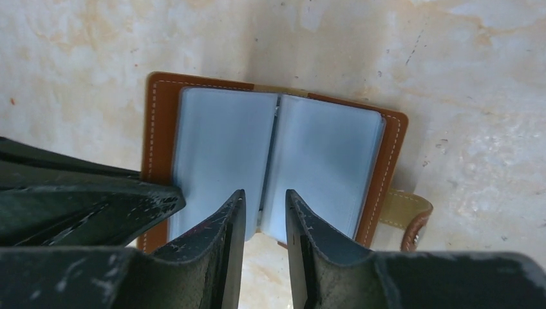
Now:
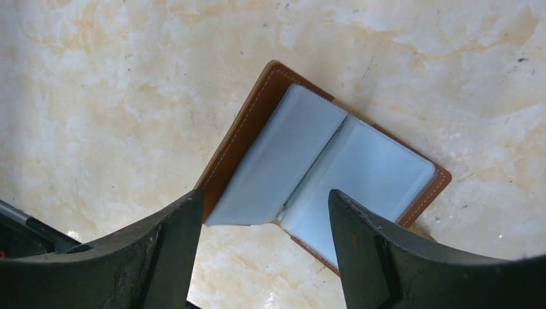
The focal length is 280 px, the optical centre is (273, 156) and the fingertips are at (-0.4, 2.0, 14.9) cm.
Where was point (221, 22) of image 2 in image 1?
[232, 3]
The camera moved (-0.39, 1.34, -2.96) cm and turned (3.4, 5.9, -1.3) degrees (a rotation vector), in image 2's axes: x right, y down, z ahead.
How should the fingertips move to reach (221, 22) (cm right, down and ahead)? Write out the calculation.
Same point in image 1: (232, 3)
Lens distortion: small
Corrected for the turn = (232, 3) rotated by (-3.4, -5.9, 1.3) degrees = (207, 20)
Parallax in x = 207 − 221 = -14 px
Pixels from centre = 207 − 273 = -66 px
Depth = (focal length × move right − pixels from centre × move ahead) / parallax = (280 × (-0.39) − (-66) × (-2.96)) / (-14) = (-109.2 − 195.36) / (-14) = -304.56 / (-14) = 21.8 cm
Right of the camera = (x − centre x) × depth / focal length = (221 − 273) × 21.8 / 280 = -4.0 cm
Down from the camera = (y − centre y) × depth / focal length = (22 − 156) × 21.8 / 280 = -10.4 cm
From the fingertips = (right, down, depth) − fingertips = (-4.0, -10.4, 21.8) − (-0.4, 2.0, 14.9) = (-3.6, -12.4, 6.9) cm
Between the fingers? no
